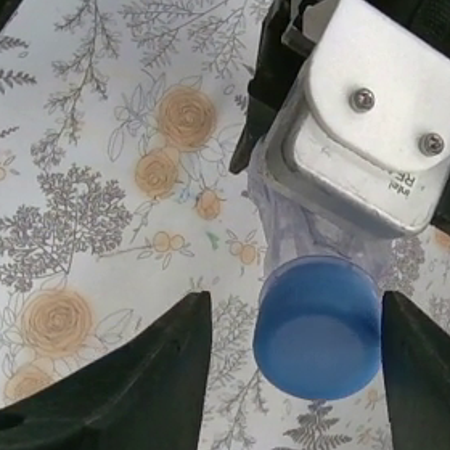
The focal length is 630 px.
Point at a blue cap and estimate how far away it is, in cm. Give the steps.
Position in the image: (320, 314)
Endpoints: (317, 257), (317, 399)
Size in the image = 399 - 257 = 142 px
Physical size ≈ 3.5 cm
Distance = focal length × physical size / size in the image = 630 × 3.5 / 142 = 15.5 cm
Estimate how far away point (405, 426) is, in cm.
11.3
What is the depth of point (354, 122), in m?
0.143
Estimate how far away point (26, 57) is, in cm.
35.1
